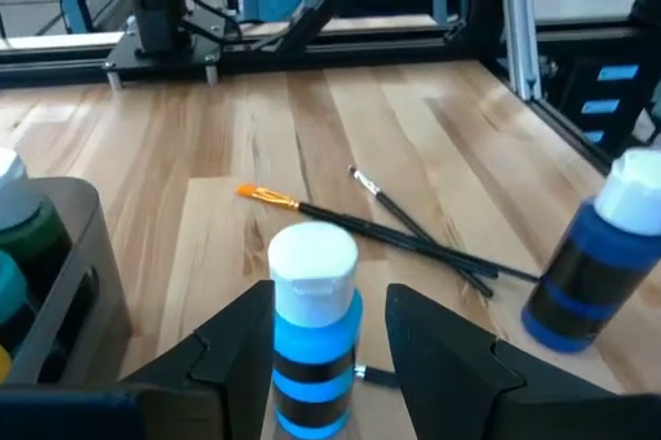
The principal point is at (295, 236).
(1) Measured from the camera, what are the coordinates of the small blue bottle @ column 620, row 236 along x right, y down, z forward? Please use centimeters.
Solution: (12.3, 0.0, 15.6)
